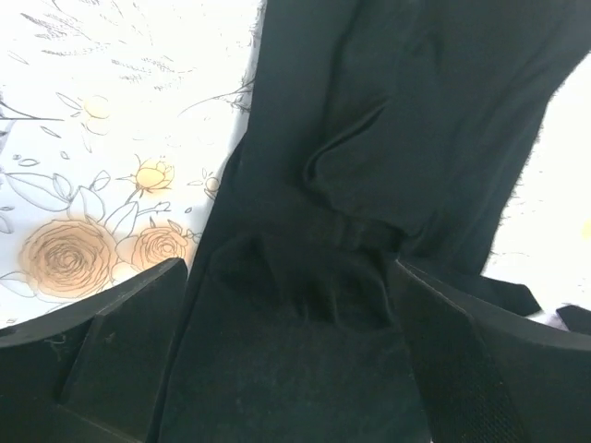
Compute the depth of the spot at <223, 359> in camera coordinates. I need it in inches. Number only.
8

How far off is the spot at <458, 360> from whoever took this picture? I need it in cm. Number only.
9

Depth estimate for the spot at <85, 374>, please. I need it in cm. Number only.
8

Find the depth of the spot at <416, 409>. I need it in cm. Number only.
28

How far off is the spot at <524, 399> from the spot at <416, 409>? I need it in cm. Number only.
25

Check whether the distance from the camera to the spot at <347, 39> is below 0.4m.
yes

